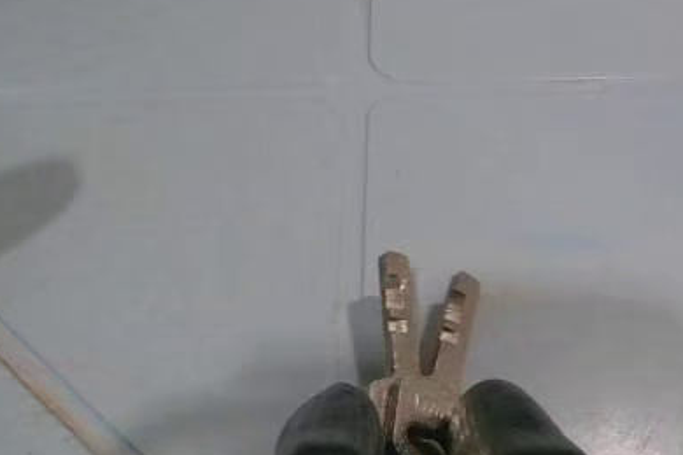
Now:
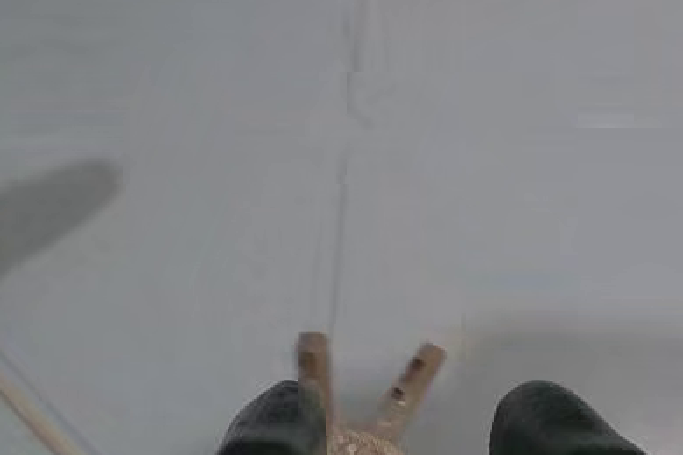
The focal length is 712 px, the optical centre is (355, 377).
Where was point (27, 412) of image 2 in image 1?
[38, 387]
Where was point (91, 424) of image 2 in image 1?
[108, 399]
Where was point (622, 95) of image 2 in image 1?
[647, 55]
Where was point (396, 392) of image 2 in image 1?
moved
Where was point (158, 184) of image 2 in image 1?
[167, 147]
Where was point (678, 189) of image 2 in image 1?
out of view
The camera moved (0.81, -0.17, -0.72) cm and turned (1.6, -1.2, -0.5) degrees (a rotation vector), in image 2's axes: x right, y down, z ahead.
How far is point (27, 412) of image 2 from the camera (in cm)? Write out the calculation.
In image 1: (38, 387)
Lens distortion: small
Without the rotation = (38, 387) rotated by (-1.6, 1.2, 0.5) degrees = (55, 404)
Parallax in x = 55 - 27 = 28 px
Pixels from centre = 55 - 355 = -300 px
Depth = (focal length × move right - pixels from centre × move ahead) / parallax = (712 × 0.81 - (-300) × (-0.72)) / 28 = (576.72 - 216) / 28 = 360.72 / 28 = 12.9 cm
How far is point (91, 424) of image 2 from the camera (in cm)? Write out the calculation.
In image 1: (108, 399)
Lens distortion: small
Without the rotation = (108, 399) rotated by (-1.6, 1.2, 0.5) degrees = (124, 417)
Parallax in x = 124 - 91 = 33 px
Pixels from centre = 124 - 355 = -231 px
Depth = (focal length × move right - pixels from centre × move ahead) / parallax = (712 × 0.81 - (-231) × (-0.72)) / 33 = (576.72 - 166.32) / 33 = 410.4 / 33 = 12.4 cm
